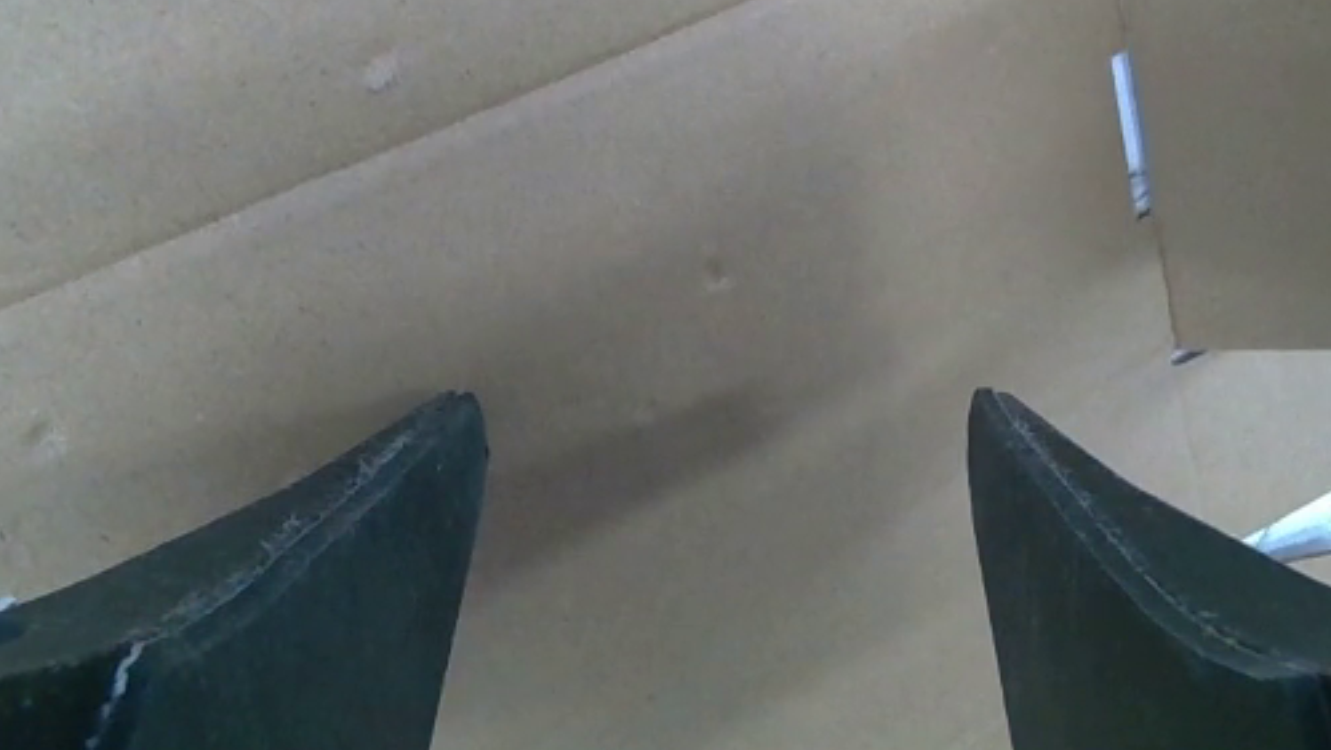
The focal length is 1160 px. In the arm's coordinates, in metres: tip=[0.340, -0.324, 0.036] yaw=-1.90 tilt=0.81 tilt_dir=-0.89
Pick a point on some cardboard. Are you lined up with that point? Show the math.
Cardboard: pixel (436, 94)
Going straight down, the gripper lands at: (657, 376)
Offset right in the picture ≈ -0.029 m
Offset up in the picture ≈ 0.041 m
Picture right, in the arm's axes = (cos(yaw), sin(yaw)) = (cos(-1.90), sin(-1.90)) = (-0.323, -0.946)
Picture up, in the arm's axes = (-sin(yaw), cos(yaw)) = (0.946, -0.323)
Move = offset right · picture right + offset up · picture up = -0.029 · (-0.323, -0.946) + 0.041 · (0.946, -0.323) = (0.048, 0.014) m
Target = tip + move = (0.340, -0.324) + (0.048, 0.014) = (0.388, -0.310) m
Distance to move = √(0.048² + 0.014²) = 0.050 m
Lined up (within 0.02 m)? 0.050 ≥ 0.02, so no
